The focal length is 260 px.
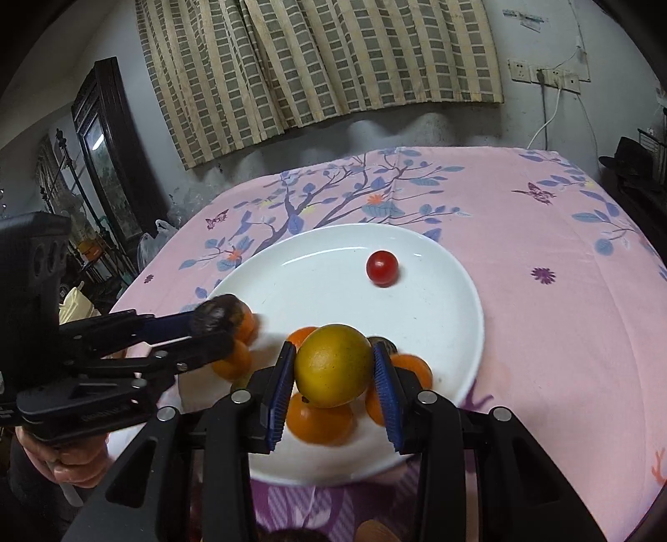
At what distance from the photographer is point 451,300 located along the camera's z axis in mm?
186

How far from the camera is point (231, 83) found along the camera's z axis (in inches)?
27.23

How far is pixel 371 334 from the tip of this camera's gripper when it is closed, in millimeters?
78

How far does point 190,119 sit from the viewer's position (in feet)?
2.719

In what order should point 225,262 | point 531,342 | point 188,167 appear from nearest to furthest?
point 531,342 → point 225,262 → point 188,167

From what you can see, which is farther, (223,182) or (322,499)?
(223,182)

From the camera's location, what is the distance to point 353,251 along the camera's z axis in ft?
0.901

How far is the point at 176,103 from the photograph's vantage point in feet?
2.735

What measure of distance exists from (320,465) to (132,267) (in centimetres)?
215.9

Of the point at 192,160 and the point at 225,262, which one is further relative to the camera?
the point at 192,160

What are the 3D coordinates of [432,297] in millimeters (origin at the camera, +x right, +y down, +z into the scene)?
(81, 11, 204)

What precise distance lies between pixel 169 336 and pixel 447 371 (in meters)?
0.195

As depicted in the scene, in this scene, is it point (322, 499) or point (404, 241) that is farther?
point (404, 241)

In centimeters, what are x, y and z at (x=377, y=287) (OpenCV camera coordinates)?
(3.9, 0.3, 23.8)

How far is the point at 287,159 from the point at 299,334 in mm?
1044

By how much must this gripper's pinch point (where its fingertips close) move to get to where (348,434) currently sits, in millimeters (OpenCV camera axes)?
(8, 59, 15)

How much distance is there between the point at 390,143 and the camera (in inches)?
34.52

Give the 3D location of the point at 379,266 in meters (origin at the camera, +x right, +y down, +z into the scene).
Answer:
(0.040, -0.015, 0.226)

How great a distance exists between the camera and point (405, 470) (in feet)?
0.399

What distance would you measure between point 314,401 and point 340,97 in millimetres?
957

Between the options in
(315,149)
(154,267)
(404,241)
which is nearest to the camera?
(404,241)

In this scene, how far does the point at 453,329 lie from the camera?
6.69 inches

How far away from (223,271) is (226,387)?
0.673ft

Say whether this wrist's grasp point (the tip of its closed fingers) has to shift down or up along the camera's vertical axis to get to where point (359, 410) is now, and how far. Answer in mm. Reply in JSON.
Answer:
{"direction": "down", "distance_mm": 46}

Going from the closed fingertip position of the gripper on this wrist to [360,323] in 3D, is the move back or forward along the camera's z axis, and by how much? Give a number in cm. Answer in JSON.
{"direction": "forward", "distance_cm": 8.5}

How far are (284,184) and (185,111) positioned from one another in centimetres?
90.4

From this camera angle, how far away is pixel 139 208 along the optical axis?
3.832ft
